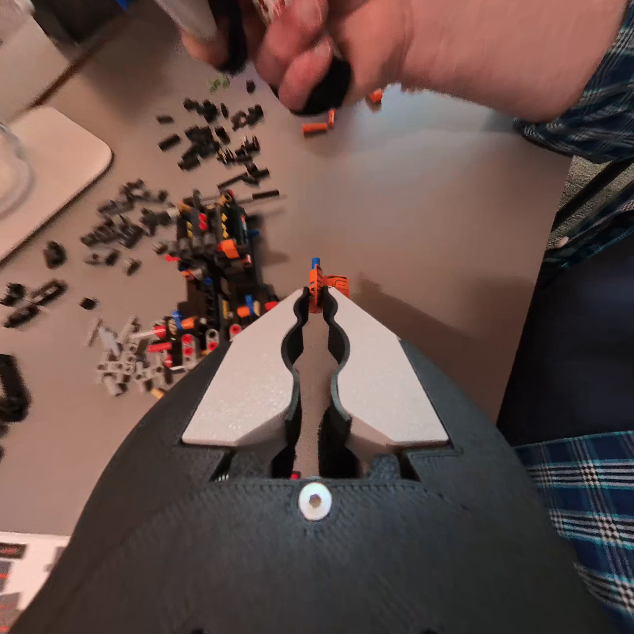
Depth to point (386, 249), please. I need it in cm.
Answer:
approximately 21.9 cm
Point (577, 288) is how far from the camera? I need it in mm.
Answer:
approximately 180 mm
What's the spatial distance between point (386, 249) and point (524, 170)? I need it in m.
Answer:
approximately 0.140 m
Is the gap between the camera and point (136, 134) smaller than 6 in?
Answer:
no
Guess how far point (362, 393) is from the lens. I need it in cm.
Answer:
approximately 7.5 cm
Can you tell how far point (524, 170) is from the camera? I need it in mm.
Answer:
approximately 228 mm
